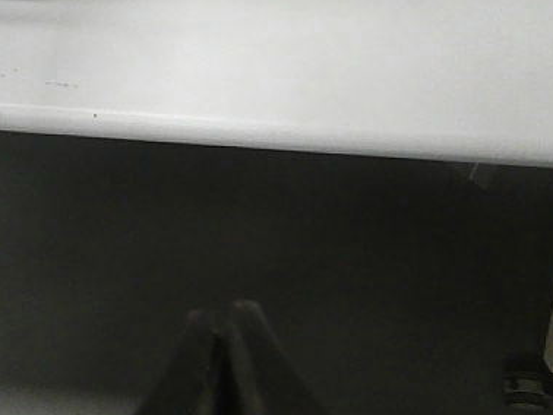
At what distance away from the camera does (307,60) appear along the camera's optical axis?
436 mm

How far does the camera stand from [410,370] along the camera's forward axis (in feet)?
3.624

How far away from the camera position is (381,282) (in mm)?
1155

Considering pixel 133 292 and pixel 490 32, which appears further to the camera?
pixel 133 292

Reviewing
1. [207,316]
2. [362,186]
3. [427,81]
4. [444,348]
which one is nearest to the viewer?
[207,316]

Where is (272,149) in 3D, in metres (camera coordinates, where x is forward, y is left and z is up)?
(0.425, 0.002, 0.034)

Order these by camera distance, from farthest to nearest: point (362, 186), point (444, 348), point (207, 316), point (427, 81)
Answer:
point (362, 186)
point (444, 348)
point (427, 81)
point (207, 316)

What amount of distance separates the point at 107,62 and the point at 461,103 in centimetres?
21.2

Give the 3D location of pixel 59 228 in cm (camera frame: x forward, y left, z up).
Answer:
(117.1, 35.9, -3.6)

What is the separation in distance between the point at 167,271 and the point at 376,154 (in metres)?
0.775

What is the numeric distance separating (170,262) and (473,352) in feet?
1.571

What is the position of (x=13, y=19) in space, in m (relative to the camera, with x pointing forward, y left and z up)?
(0.439, 0.166, 0.119)

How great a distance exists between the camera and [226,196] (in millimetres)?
1200

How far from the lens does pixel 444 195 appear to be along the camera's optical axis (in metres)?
1.214

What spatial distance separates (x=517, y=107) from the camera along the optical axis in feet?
1.410

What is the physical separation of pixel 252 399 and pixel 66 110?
362mm

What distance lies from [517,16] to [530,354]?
775 millimetres

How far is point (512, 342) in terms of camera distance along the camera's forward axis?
1.123m

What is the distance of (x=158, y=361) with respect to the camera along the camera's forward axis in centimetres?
110.1

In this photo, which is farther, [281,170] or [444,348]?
[281,170]

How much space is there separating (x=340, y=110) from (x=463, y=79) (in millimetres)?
76

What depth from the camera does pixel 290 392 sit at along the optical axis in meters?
0.086

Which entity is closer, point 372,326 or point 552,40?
point 552,40
